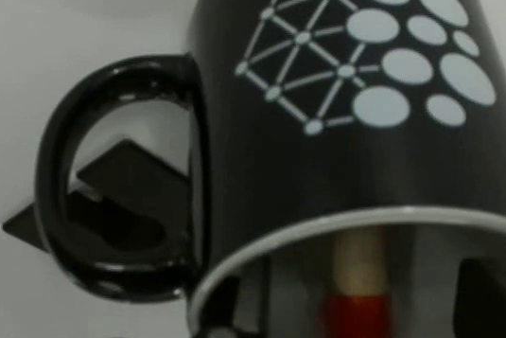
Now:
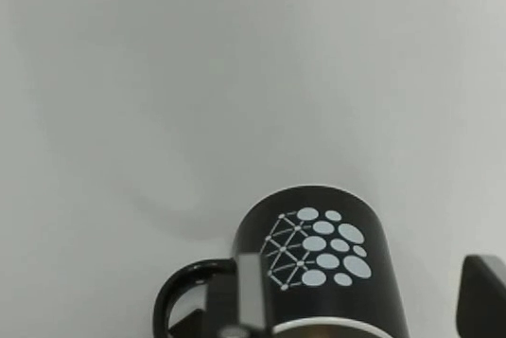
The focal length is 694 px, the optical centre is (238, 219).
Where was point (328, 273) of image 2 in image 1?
[413, 94]
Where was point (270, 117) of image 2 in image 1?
out of view
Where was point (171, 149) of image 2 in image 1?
out of view
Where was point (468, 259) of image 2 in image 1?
moved
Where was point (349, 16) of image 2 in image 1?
out of view
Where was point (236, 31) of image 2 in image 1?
out of view
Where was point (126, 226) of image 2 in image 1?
out of view
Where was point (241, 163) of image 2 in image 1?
out of view
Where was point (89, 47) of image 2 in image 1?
out of view
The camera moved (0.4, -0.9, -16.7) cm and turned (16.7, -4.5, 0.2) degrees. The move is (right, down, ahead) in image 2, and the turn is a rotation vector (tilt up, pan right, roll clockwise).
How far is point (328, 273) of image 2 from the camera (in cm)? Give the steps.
Same point in image 1: (413, 94)
Lens distortion: small
Without the rotation = (413, 94) rotated by (-16.7, 4.5, -0.2) degrees = (470, 297)
Disparity in x = 470 - 328 = 142 px
Pixels from centre = 470 - 238 = 232 px
Depth = (focal length × move right - pixels from centre × move ahead) / disparity = (694 × 0.4 - 232 × (-16.7)) / 142 = (277.6 - (-3874.4)) / 142 = 4152 / 142 = 29.2 cm
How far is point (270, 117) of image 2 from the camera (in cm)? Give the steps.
Same point in image 1: out of view, so can't triangulate
Depth ≈ 33.6 cm
